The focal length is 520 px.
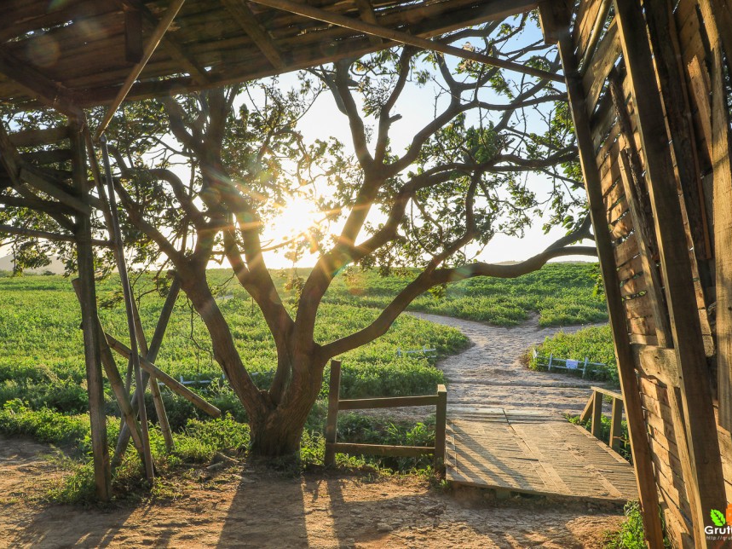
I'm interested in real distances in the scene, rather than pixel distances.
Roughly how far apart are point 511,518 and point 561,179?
5.46m

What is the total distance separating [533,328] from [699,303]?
90.2ft

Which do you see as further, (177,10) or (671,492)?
(671,492)

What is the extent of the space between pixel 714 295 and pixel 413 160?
618 centimetres

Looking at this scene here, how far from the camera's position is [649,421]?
4.14 meters

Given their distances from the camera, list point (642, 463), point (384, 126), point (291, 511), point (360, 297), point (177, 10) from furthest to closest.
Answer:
point (360, 297), point (384, 126), point (291, 511), point (642, 463), point (177, 10)

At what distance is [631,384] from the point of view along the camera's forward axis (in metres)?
3.75

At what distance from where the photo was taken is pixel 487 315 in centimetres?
3162

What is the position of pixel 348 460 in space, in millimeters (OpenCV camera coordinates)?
(-287, 2956, 8221)

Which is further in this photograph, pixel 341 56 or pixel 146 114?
pixel 146 114

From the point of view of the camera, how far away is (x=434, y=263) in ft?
26.4

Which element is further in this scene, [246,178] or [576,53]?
[246,178]

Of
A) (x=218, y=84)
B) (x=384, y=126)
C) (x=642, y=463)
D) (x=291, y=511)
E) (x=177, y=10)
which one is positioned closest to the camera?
(x=177, y=10)

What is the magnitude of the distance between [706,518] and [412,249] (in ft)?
24.9

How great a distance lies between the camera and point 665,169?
2.44 meters

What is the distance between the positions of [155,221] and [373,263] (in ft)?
12.8

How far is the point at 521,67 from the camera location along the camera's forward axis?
3.89 meters

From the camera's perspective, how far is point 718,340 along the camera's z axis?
2.21m

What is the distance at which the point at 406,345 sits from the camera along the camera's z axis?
22250 mm

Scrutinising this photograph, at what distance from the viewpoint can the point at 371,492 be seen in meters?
6.97

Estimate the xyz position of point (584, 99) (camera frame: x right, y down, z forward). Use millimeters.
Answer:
(1617, -1300, 3899)

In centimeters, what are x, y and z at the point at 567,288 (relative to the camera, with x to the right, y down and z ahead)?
(1570, 110, 4085)

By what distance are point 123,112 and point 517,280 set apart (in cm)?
4285
